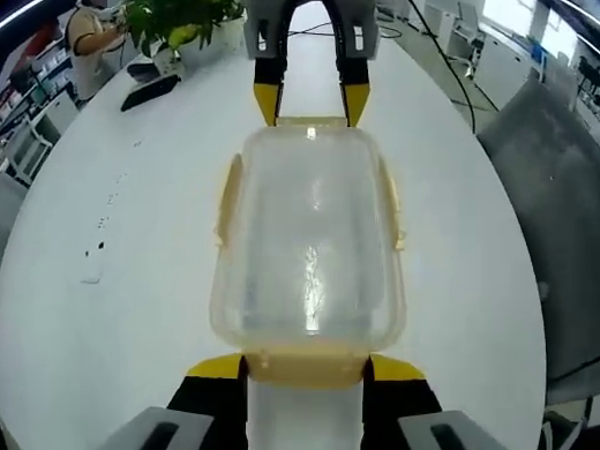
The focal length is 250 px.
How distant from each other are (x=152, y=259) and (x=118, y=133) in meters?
0.385

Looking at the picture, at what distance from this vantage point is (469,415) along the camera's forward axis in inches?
5.37

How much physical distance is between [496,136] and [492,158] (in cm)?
4.3

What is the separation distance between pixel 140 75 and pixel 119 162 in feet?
1.375

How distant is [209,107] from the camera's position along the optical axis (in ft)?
1.288

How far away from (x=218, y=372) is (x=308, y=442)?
14.4 cm

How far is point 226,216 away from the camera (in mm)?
139

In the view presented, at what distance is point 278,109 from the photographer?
190 millimetres

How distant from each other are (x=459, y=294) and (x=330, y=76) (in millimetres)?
438

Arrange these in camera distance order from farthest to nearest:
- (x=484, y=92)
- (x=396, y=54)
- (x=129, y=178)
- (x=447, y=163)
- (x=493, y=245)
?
(x=484, y=92)
(x=396, y=54)
(x=129, y=178)
(x=447, y=163)
(x=493, y=245)

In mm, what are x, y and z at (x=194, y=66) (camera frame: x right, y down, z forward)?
(-297, -452, 536)

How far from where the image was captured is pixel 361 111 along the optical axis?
182 millimetres

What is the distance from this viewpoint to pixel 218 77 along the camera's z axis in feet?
1.522

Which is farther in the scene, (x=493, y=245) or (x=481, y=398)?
(x=493, y=245)

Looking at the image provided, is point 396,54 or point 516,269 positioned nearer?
point 516,269

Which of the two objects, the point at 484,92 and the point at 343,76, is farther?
the point at 484,92

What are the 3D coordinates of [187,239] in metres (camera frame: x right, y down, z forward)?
(-0.126, 0.014, 0.254)

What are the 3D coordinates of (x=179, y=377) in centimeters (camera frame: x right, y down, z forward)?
(-11.8, 14.3, 18.0)

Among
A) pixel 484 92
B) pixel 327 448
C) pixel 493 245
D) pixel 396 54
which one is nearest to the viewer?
pixel 327 448

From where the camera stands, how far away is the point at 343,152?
0.188 metres

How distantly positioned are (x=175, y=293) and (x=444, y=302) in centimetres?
27.1

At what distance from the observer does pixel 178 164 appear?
31.9 cm

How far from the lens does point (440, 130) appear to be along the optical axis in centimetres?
32.6
